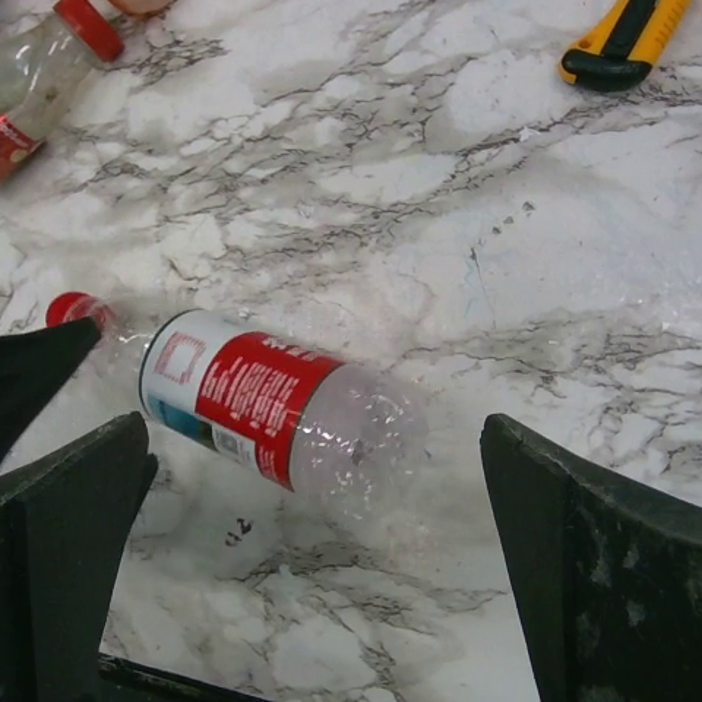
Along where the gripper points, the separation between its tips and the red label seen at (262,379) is seven centimetres.
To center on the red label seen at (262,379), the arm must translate left.
